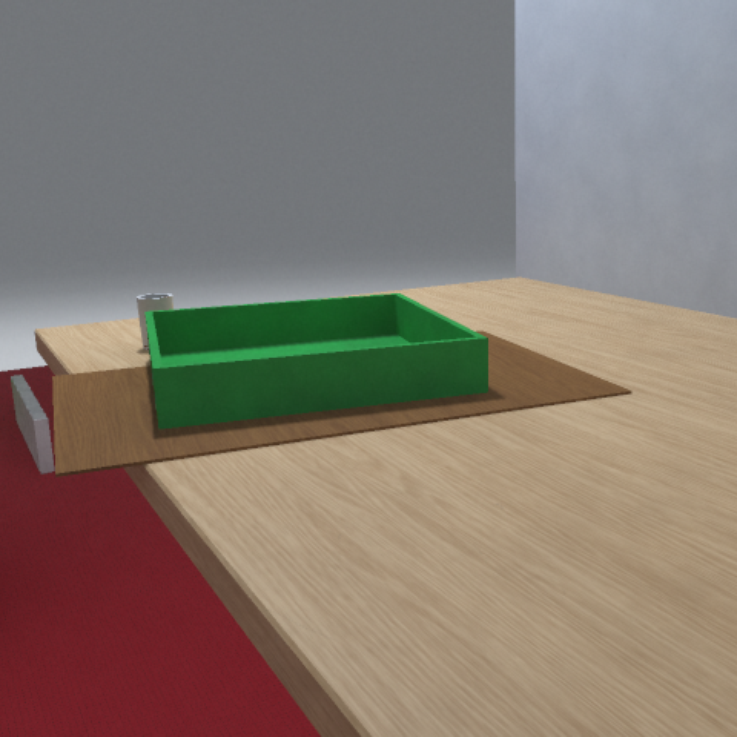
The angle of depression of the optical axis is 14°.
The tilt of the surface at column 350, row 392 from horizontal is 90°.
